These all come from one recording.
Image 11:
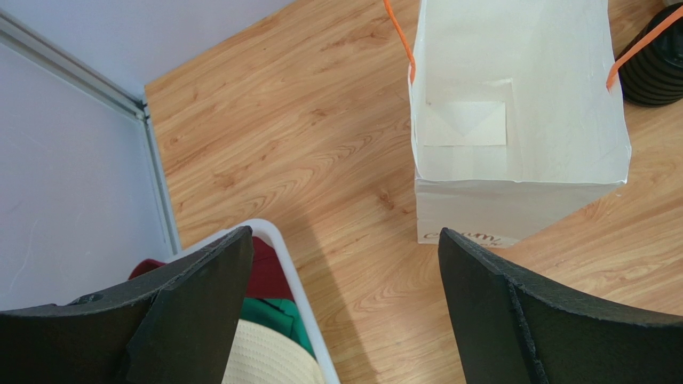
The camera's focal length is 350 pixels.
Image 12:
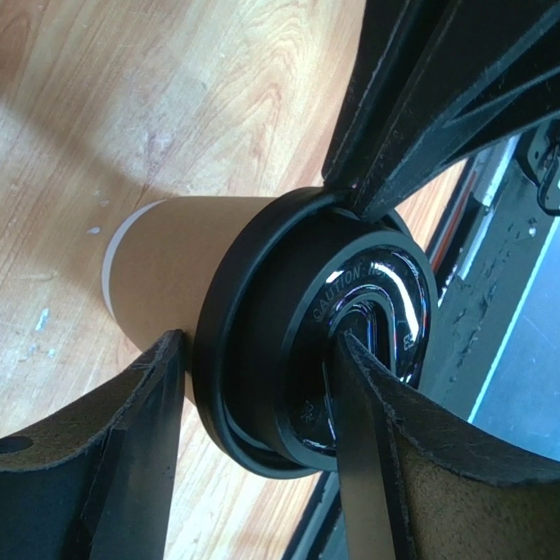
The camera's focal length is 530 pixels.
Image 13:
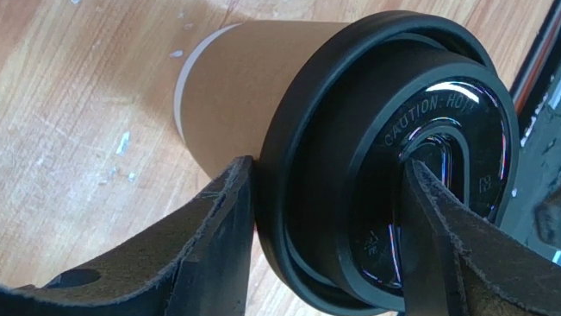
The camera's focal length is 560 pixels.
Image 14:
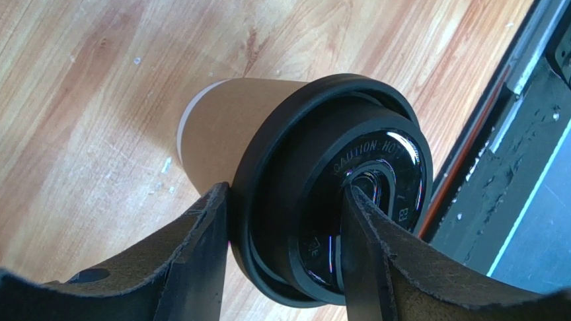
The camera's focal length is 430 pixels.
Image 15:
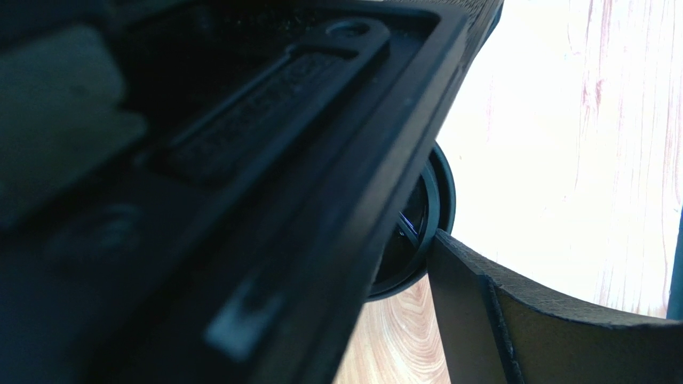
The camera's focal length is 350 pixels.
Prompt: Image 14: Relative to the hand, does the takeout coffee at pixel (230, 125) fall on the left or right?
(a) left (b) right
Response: a

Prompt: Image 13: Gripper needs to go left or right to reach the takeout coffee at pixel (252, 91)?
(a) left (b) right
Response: a

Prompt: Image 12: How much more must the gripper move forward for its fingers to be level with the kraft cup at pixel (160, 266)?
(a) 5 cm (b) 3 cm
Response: b

